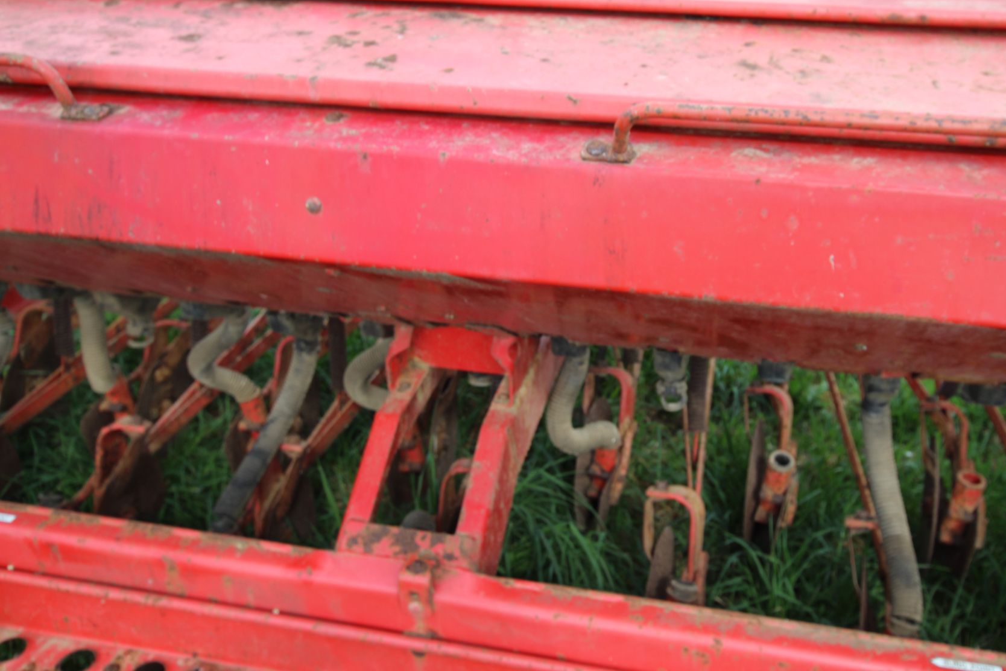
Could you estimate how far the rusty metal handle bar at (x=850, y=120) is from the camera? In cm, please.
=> 109.8
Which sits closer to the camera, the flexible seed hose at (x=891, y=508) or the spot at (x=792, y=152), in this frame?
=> spot at (x=792, y=152)
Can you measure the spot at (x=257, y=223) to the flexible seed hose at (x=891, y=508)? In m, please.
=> 0.954
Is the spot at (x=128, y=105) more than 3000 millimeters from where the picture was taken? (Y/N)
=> N
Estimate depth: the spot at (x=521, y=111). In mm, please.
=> 1216
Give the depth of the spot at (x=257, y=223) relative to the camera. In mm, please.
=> 1225
